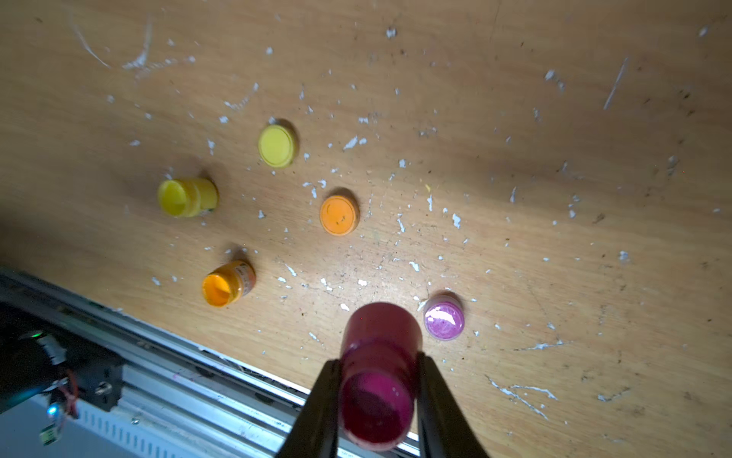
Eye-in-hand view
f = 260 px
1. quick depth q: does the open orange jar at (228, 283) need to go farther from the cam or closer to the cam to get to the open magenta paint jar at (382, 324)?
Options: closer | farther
closer
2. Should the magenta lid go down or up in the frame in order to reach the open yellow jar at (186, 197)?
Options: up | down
up
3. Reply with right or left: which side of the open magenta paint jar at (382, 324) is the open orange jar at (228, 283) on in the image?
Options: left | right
left
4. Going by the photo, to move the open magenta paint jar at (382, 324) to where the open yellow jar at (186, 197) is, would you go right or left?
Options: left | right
left
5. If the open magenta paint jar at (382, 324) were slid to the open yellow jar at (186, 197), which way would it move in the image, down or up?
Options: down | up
up
